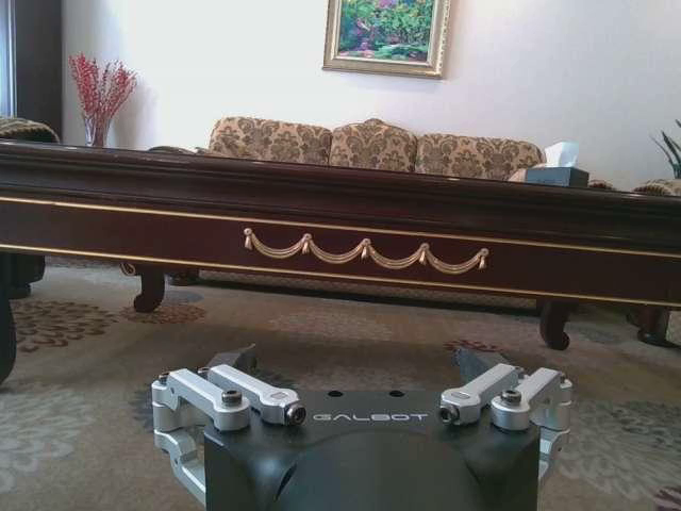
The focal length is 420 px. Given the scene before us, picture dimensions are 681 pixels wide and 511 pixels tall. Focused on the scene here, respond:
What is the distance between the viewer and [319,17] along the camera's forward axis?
274.4cm

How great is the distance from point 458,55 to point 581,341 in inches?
78.88

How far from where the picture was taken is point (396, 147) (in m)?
2.54

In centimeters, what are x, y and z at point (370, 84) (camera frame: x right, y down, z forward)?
(23.6, -116.1, 278.3)

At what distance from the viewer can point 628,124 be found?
8.961 ft

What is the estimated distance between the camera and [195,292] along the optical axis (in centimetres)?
192.2

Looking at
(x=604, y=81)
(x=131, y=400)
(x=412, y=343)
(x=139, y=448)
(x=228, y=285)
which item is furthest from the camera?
(x=604, y=81)

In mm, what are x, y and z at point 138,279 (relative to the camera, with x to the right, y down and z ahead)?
(-983, 108, 2074)

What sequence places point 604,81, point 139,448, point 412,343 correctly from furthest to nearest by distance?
1. point 604,81
2. point 412,343
3. point 139,448

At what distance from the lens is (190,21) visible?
2.78 metres

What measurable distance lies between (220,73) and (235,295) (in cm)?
171.1

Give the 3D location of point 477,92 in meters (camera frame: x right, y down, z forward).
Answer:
(0.942, -1.103, 2.756)

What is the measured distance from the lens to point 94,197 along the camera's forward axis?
2.552 ft

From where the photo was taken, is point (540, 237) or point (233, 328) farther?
point (233, 328)

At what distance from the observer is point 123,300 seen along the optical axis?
166.1 cm

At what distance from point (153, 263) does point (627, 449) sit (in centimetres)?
101.8

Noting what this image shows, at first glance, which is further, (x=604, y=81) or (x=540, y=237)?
(x=604, y=81)

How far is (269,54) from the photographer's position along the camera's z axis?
278.8 cm

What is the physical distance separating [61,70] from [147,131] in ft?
2.27

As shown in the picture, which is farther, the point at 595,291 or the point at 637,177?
the point at 637,177

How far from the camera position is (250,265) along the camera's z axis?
78.8 centimetres

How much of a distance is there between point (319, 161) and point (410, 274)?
1865 mm

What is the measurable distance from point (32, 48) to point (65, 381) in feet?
8.52
